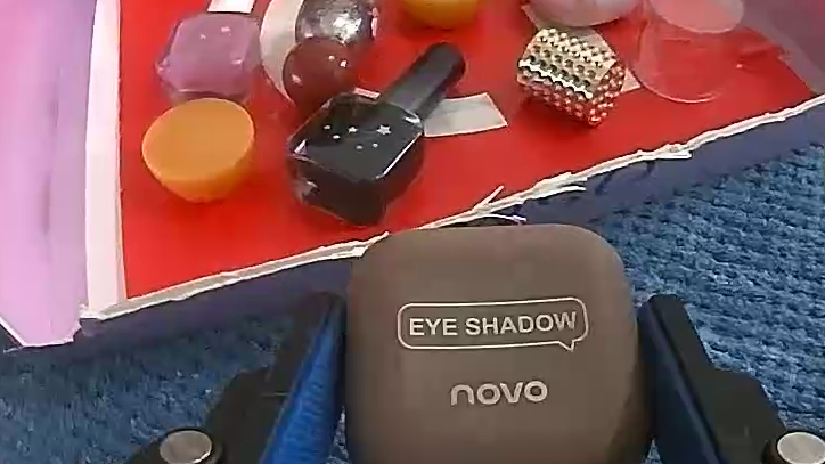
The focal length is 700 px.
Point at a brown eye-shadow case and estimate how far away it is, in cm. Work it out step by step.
Location: (490, 363)
Opposite edges: (344, 378), (640, 355)
Apparent size = sqrt((640 - 344)^2 + (378 - 355)^2) = 297 px
Real size: about 4.6 cm
Distance from the camera = focal length * real size / apparent size = 700 * 4.6 / 297 = 10.8 cm
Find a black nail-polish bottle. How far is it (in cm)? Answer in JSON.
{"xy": [364, 140], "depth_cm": 20.4}
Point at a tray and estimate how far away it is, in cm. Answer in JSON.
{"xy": [6, 90], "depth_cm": 19.2}
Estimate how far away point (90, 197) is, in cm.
21.0
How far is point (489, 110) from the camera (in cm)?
24.8
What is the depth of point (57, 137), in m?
0.227
